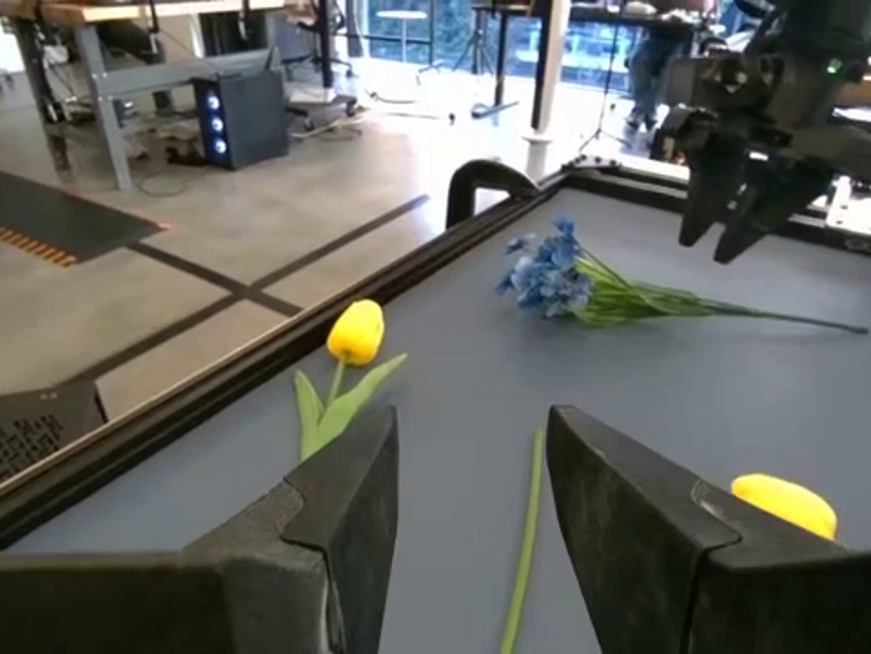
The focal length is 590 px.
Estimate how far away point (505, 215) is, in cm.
61.0
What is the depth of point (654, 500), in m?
0.069
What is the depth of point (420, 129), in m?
3.962
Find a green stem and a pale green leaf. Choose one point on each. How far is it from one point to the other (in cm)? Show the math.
Green stem: pixel (519, 584), depth ≈ 26.6 cm
Pale green leaf: pixel (347, 406), depth ≈ 34.5 cm
Gap across the image ≈ 11.3 cm
Depth gap = 34.5 - 26.6 = 7.9 cm
Distance = √(gap across the image² + depth gap²) = √(11.3² + 7.9²) = 13.8 cm
